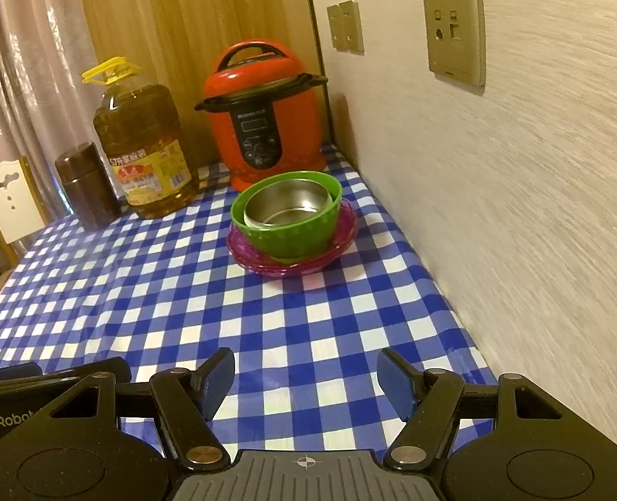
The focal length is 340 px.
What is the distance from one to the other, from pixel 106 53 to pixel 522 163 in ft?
2.757

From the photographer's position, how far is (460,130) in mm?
283

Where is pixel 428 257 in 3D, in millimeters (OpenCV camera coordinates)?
(156, 8, 436)

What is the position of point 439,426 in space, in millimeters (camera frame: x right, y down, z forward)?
(28, 37, 64)

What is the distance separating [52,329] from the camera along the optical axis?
0.465 m

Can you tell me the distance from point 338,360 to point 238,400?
0.113m

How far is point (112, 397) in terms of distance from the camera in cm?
6.9

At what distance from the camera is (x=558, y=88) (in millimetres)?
149

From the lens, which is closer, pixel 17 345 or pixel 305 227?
pixel 305 227

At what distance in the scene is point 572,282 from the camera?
17.7cm

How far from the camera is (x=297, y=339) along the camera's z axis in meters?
0.384

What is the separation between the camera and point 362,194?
60.9 centimetres

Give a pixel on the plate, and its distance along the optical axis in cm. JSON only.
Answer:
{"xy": [344, 241], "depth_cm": 43.6}

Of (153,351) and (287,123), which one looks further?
(287,123)

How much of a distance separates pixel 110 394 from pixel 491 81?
0.937 feet

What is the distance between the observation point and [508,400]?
0.068 m

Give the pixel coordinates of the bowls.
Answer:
[288,217]

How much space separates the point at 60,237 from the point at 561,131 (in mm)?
978
